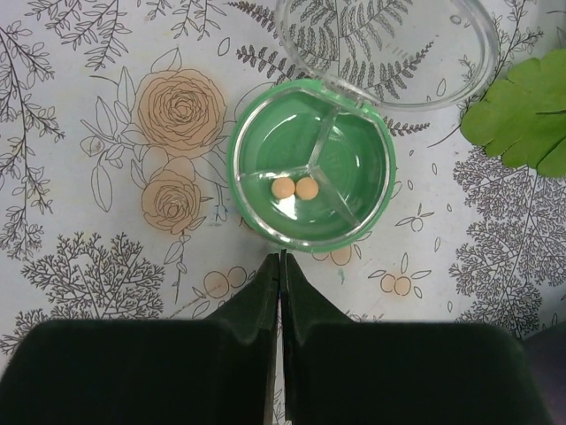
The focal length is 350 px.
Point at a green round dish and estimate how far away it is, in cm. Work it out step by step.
Pixel: (302, 130)
Edge pixels: (234, 130), (385, 205)
Size in the image = √((385 - 234)² + (205 - 130)²) = 169 px
Physical size ≈ 7.2 cm
Depth = focal length · physical size / size in the image = 350 · 7.2 / 169 = 14.9 cm
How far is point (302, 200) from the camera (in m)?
0.154
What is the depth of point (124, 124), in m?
0.153
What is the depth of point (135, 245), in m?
0.154
